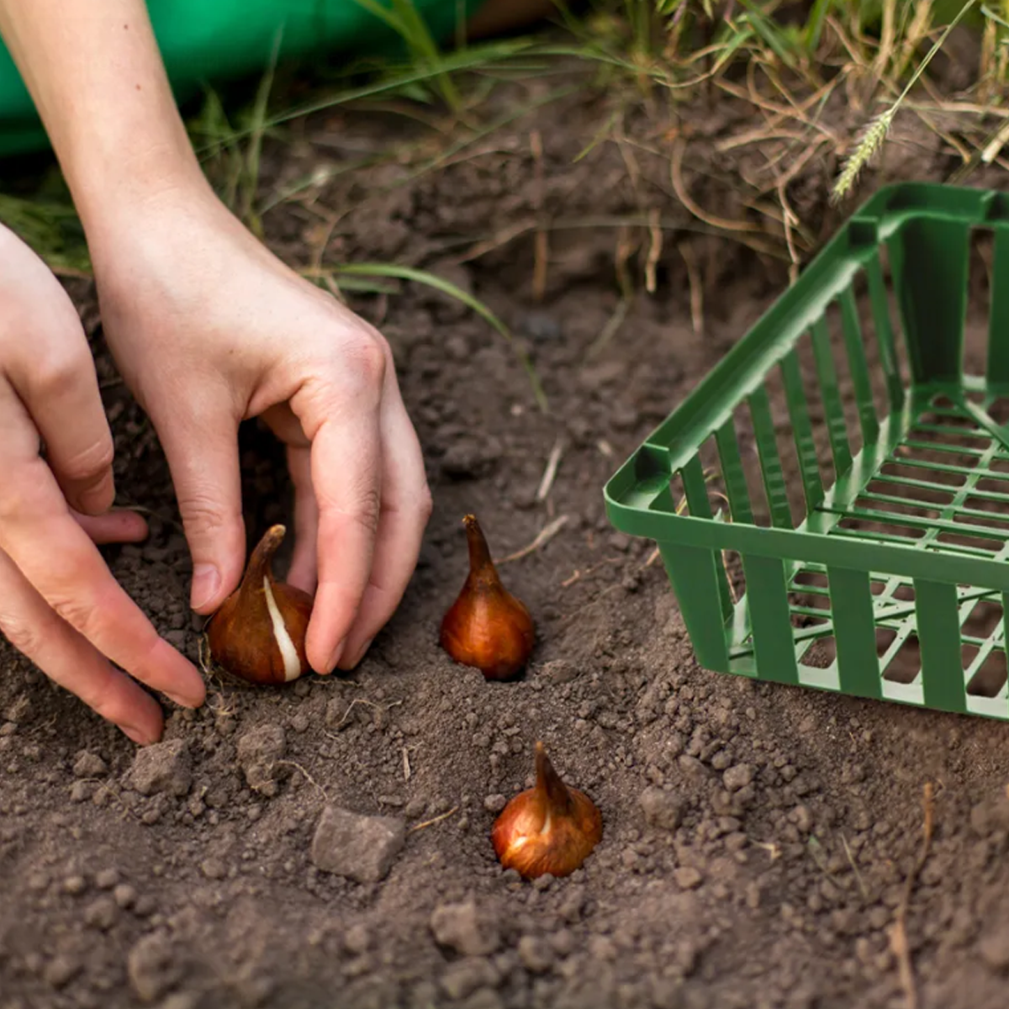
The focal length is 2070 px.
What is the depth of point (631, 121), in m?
0.739
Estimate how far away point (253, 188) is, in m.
0.728
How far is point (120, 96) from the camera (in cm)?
61.5
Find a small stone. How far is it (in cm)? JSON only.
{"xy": [357, 843], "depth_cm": 53.5}
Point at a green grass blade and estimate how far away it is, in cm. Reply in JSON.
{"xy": [458, 297], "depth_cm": 72.1}
